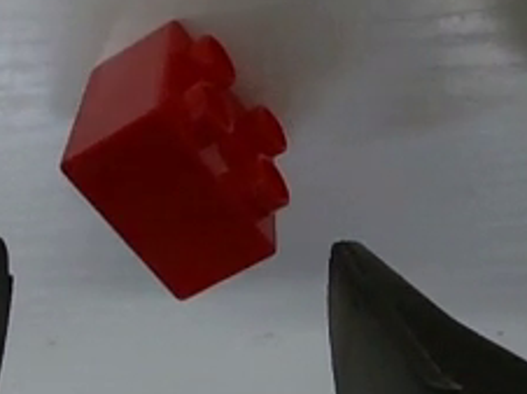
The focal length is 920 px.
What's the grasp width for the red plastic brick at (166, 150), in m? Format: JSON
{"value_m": 0.042}

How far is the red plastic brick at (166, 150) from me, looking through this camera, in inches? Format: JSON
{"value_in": 5.3}

